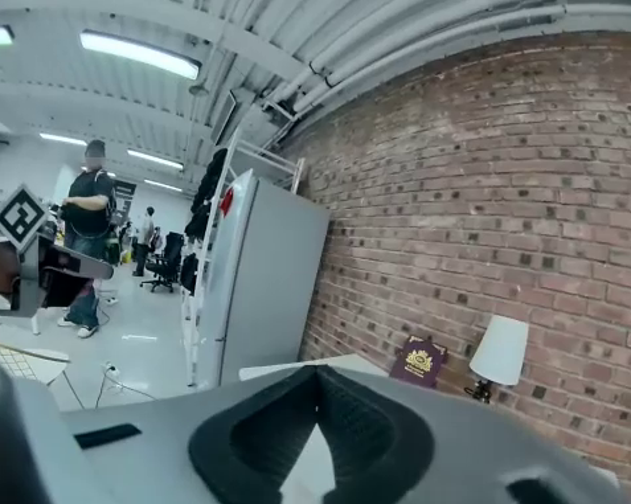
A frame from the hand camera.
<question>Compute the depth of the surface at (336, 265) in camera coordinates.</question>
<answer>Estimated at 119.9 centimetres.</answer>
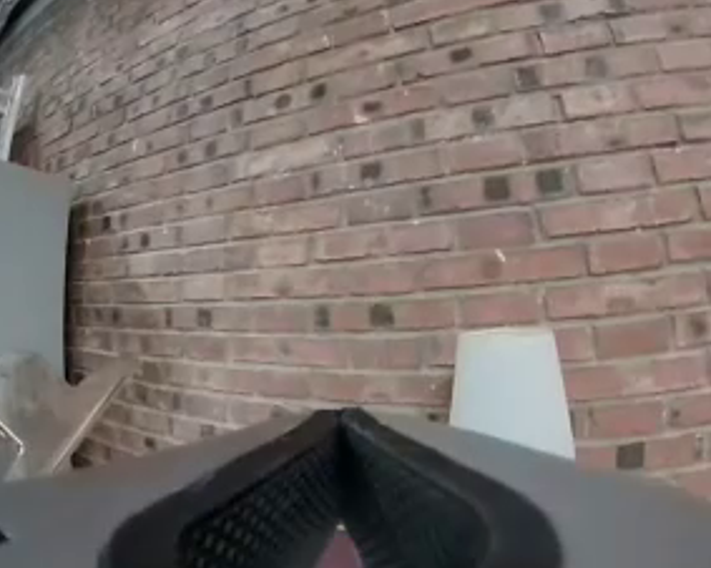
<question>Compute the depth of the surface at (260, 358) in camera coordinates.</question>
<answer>Estimated at 68.1 centimetres.</answer>
